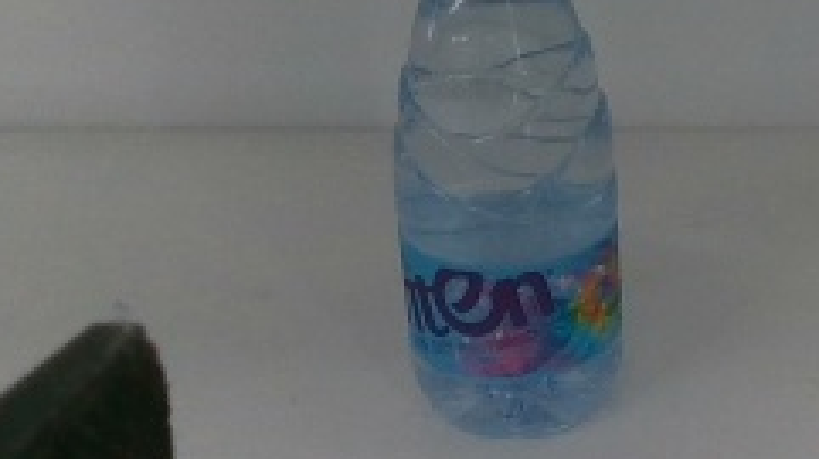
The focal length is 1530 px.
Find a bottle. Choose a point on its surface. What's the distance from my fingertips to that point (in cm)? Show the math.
Where the fingertips would meet: at (630, 453), depth: about 11.9 cm
Bottle: at (501, 137), depth: about 42.5 cm
Forward = object depth - fingertip depth = 42.5 - 11.9 = 30.6 cm
Right of the fingertips: about -1.7 cm
Down from the fingertips: about -0.5 cm
Total distance = sqrt(forward^2 + right^2 + down^2) = sqrt(30.6^2 + (-1.7)^2 + (-0.5)^2) = 30.7 cm
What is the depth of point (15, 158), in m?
0.660
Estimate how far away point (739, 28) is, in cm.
63.6
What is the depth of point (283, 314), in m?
0.531
